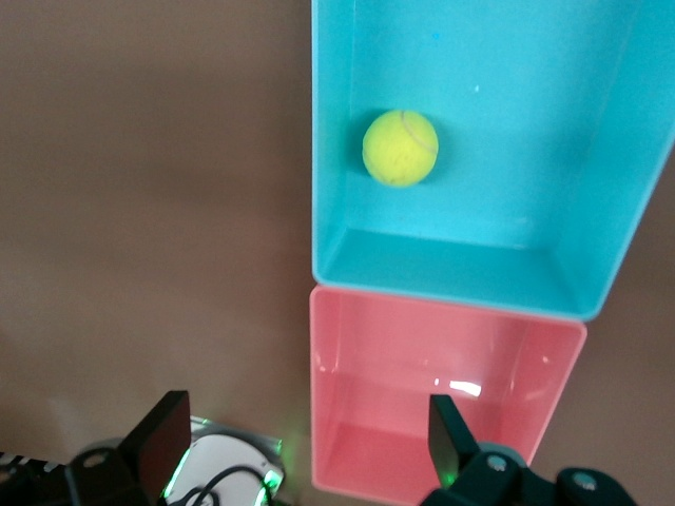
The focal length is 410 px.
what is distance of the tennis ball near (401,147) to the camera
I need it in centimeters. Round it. 33
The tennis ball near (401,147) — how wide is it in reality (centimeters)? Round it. 6
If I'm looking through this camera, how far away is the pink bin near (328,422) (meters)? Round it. 0.54
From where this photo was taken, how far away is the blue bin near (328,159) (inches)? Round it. 13
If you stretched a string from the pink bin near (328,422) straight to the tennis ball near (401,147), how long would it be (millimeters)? 379
